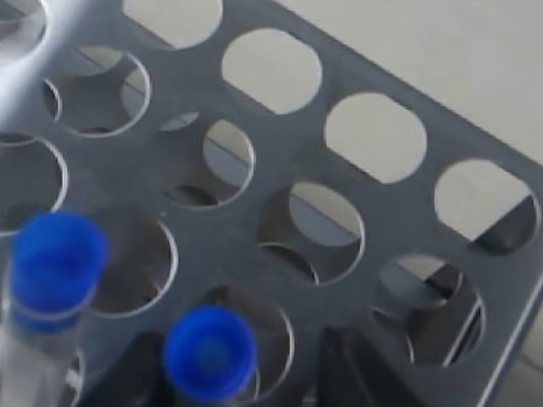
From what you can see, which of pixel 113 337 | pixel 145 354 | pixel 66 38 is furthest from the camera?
pixel 66 38

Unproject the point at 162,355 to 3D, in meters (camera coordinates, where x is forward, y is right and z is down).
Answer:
(0.104, -0.015, 0.021)

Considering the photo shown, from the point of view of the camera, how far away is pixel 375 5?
269 millimetres

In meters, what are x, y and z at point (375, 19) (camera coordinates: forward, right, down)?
(0.267, 0.037, -0.066)

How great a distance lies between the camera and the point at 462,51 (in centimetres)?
26.6

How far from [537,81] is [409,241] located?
15.2 centimetres

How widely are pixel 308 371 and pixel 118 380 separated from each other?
0.044 metres

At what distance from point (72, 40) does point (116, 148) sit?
2.5cm

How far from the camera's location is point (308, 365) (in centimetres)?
13.2

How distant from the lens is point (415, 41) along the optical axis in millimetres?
265

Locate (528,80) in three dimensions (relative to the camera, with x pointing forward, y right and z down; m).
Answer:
(0.264, 0.089, -0.043)

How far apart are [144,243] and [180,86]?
3.2cm

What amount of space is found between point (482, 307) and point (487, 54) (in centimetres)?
16.0

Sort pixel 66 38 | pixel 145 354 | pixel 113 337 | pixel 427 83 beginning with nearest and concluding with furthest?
1. pixel 145 354
2. pixel 113 337
3. pixel 66 38
4. pixel 427 83

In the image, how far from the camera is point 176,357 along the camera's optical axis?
114 millimetres

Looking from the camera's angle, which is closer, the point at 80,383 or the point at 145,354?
the point at 145,354

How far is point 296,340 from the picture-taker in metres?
0.133

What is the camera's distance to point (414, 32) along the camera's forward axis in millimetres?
266

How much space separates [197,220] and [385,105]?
0.429 feet

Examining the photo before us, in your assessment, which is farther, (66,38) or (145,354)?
(66,38)

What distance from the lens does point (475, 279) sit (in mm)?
130

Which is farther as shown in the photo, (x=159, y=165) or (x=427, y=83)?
(x=427, y=83)

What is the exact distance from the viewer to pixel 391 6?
0.269 meters
